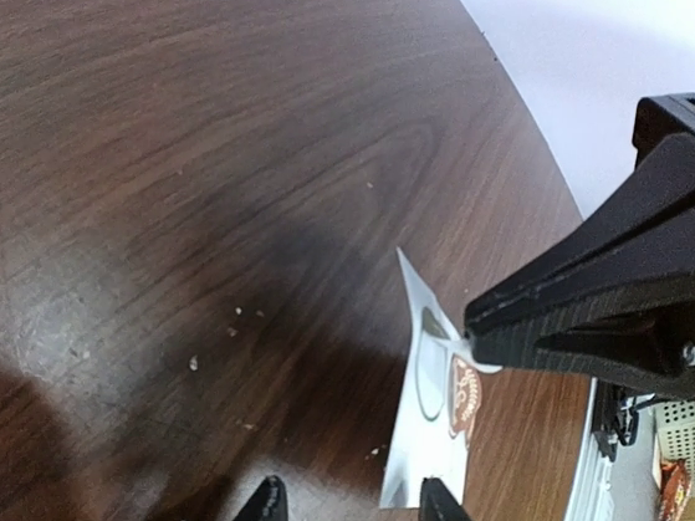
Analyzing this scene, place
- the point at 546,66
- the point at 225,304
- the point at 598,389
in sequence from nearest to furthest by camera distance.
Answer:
the point at 225,304 < the point at 598,389 < the point at 546,66

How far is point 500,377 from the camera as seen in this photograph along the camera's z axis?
0.718 feet

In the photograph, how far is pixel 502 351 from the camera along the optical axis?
0.307 feet

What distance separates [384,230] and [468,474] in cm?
12.2

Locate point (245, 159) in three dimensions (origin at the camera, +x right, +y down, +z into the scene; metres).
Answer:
(-0.036, -0.036, 0.142)

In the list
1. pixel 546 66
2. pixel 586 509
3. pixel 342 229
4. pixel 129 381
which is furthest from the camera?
pixel 546 66

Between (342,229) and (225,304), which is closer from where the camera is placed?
(225,304)

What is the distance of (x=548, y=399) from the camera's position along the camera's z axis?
0.259 meters

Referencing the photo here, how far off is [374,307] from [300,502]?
7.9cm

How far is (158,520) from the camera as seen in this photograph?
8.7 cm

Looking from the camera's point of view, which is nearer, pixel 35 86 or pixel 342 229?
pixel 35 86

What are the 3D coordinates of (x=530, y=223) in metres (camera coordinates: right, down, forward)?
(0.146, -0.031, 0.313)

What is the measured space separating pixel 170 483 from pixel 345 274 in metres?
0.096

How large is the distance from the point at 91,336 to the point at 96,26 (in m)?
0.104

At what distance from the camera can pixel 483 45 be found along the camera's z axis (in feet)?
1.269

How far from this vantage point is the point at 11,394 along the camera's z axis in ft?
0.240

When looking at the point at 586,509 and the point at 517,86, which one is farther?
the point at 517,86

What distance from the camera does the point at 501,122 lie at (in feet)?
1.108

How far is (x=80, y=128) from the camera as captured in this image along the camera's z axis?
4.02 inches

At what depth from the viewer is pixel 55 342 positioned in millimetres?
85

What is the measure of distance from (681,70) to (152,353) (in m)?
0.556

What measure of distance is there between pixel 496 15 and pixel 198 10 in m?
0.384

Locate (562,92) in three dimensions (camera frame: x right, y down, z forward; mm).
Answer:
(252, -200, 424)
